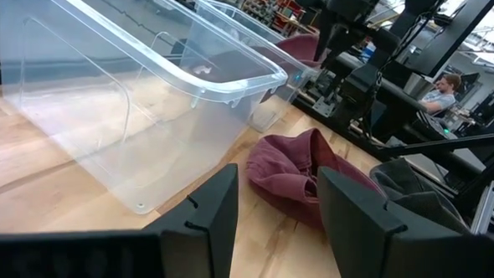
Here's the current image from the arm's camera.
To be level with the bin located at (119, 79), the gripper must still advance 4.3 in.
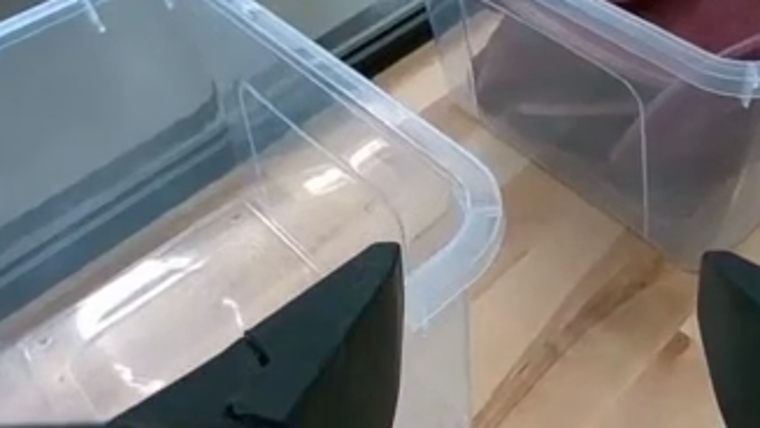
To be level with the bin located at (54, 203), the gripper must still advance 10.2 in.
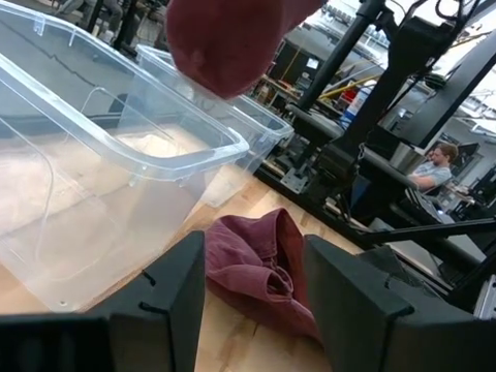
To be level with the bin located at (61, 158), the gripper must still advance 4.0 in.
